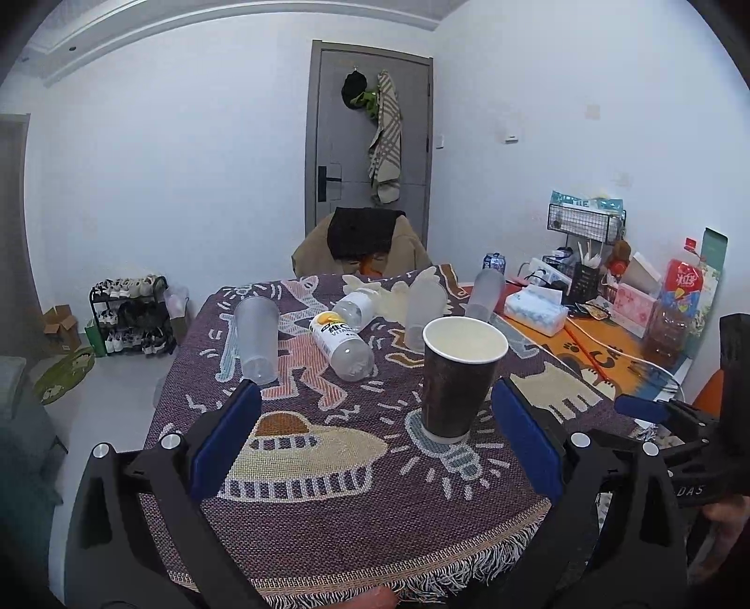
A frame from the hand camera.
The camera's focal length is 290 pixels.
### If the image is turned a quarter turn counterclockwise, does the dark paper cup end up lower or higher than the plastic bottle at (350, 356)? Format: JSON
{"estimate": "higher"}

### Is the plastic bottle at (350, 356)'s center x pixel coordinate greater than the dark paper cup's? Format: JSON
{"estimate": "no"}

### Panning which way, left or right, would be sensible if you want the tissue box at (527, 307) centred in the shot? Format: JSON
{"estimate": "right"}

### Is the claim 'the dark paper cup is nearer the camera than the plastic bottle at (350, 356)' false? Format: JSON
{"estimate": "no"}

